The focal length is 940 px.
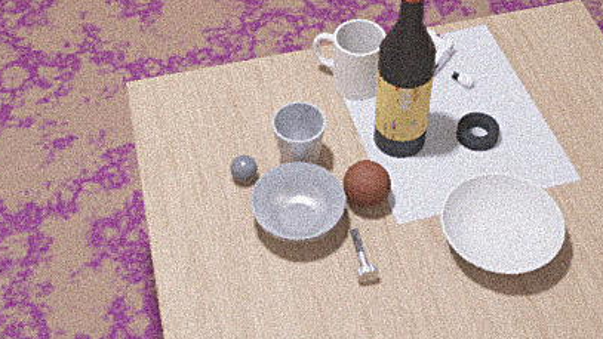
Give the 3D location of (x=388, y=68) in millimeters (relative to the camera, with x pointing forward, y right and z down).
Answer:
(1242, 115, -133)

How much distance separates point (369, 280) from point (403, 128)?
8.74 inches

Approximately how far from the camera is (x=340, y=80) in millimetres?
1428

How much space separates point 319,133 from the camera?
1.294 metres

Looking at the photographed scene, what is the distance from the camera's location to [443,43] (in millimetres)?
1479

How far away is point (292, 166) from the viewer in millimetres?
1317

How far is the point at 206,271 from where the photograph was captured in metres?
1.266

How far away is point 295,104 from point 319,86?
0.479ft

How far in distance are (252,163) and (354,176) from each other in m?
0.151

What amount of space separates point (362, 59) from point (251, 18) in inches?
44.49

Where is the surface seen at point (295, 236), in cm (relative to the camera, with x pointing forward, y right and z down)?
(129.3, -0.8, 9.1)

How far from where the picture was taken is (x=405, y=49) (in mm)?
1216

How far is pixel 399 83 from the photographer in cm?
125.2

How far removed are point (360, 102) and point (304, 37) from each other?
0.997 meters

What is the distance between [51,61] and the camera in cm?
237.3

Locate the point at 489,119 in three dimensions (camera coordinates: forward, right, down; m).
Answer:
(1.395, 0.275, -0.075)

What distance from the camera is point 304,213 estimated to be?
1.316 metres
